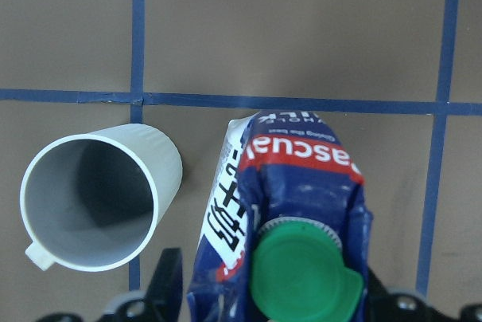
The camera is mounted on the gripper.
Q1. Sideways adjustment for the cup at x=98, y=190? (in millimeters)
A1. Should be 119 millimeters to the left.

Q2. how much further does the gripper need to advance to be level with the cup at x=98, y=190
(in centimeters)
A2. 13.9 centimeters forward.

